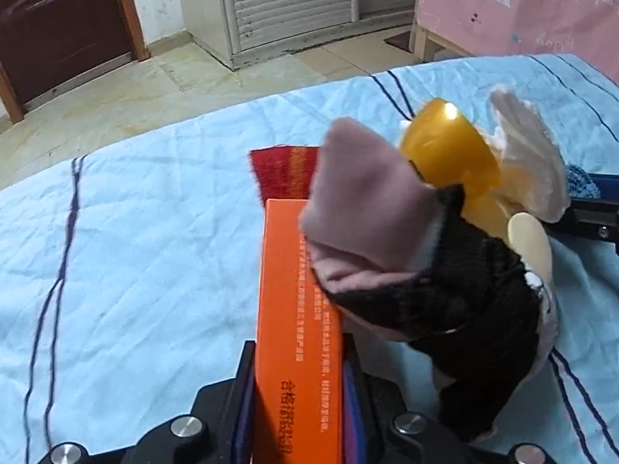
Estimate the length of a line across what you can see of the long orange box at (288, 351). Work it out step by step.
Physical size ≈ 2.3 cm
Endpoints: (256, 350), (341, 353)
Apparent size = √((341 - 256)² + (353 - 350)²) = 85 px
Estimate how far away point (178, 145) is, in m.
0.220
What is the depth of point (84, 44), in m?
1.775
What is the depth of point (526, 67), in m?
0.261
